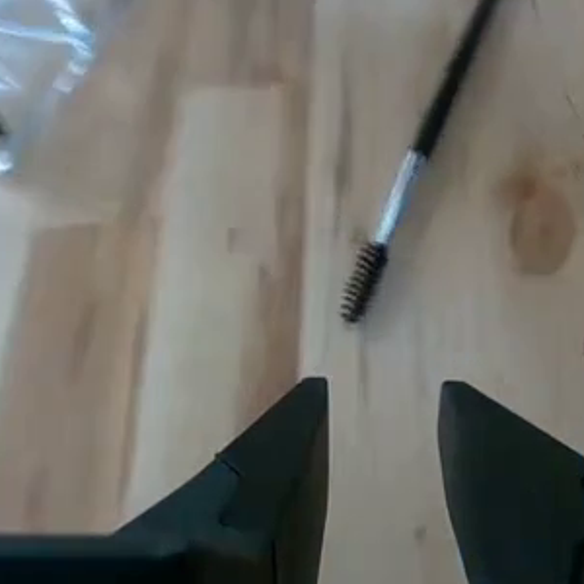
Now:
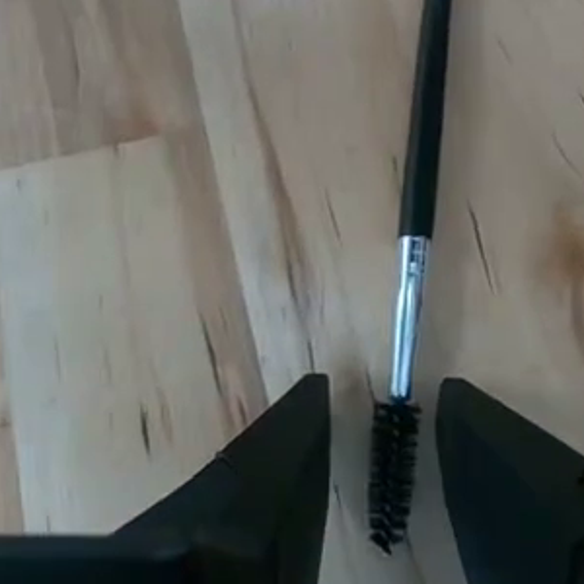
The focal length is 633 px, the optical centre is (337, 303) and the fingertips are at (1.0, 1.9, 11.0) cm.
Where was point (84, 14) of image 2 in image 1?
[258, 10]
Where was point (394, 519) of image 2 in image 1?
[358, 309]
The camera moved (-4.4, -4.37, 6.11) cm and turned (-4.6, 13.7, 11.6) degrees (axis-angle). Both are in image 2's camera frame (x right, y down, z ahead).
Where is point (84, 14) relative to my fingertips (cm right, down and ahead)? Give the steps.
In image 1: (258, 10)
Lens distortion: small
With the camera's turn undone = (258, 10) rotated by (4.6, -13.7, -11.6) degrees = (18, -38)
Parallax in x = 18 − 84 = -66 px
Pixels from centre = 18 − 337 = -319 px
Depth = (focal length × move right − pixels from centre × move ahead) ÷ parallax = (633 × (-4.4) − (-319) × 6.11) ÷ (-66) = (-2785.2 − (-1949.09)) ÷ (-66) = -836.11 ÷ (-66) = 12.7 cm
Right of the camera = (x − centre x) × depth ÷ focal length = (84 − 337) × 12.7 ÷ 633 = -5.1 cm
Down from the camera = (y − centre y) × depth ÷ focal length = (14 − 303) × 12.7 ÷ 633 = -5.8 cm
From the fingertips = (right, down, depth) − fingertips = (-5.1, -5.8, 12.7) − (1.0, 1.9, 11.0) = (-6.1, -7.7, 1.7) cm
Between the fingers? no
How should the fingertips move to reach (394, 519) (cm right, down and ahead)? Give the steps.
In image 1: (358, 309)
Lens distortion: small
With the camera's turn undone = (358, 309) rotated by (4.6, -13.7, -11.6) degrees = (201, 269)
Parallax in y = 269 − 519 = -250 px
Pixels from centre = 269 − 303 = -34 px
Depth = (focal length × move down − pixels from centre × move ahead) ÷ parallax = (633 × (-4.37) − (-34) × 6.11) ÷ (-250) = (-2766.21 − (-207.74)) ÷ (-250) = -2558.47 ÷ (-250) = 10.2 cm
Right of the camera = (x − centre x) × depth ÷ focal length = (394 − 337) × 10.2 ÷ 633 = 0.9 cm
Down from the camera = (y − centre y) × depth ÷ focal length = (519 − 303) × 10.2 ÷ 633 = 3.5 cm
From the fingertips = (right, down, depth) − fingertips = (0.9, 3.5, 10.2) − (1.0, 1.9, 11.0) = (-0.1, 1.6, -0.8) cm
Between the fingers? maybe
